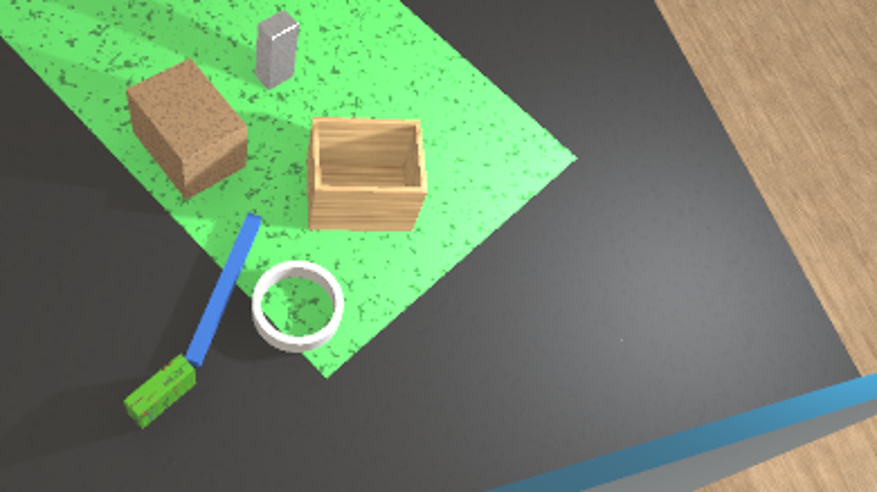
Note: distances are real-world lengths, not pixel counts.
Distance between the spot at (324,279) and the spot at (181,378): 18.0 centimeters
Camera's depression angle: 60°
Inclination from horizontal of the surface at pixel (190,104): 0°
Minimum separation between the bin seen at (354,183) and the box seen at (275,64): 10.3 centimeters
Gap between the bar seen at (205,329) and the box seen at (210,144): 5.5 centimeters
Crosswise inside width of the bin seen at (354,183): 7.9 centimeters
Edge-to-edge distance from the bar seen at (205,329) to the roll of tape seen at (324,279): 2.3 centimeters
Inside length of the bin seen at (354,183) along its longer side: 10.4 centimeters
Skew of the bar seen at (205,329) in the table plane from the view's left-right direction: 75°
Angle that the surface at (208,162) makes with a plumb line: 1°
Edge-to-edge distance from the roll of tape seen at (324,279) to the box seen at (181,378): 7.9 centimeters
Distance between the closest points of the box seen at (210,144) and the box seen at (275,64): 8.0 centimeters
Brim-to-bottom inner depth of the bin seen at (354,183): 8.1 centimeters
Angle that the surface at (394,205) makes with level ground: 90°
